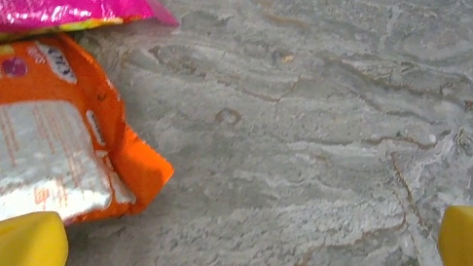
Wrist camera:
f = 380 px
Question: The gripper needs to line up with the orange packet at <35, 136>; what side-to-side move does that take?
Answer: left: 3.5 in

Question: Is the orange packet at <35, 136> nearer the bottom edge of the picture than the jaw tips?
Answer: no

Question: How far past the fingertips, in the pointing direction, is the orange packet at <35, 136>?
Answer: 2.5 in

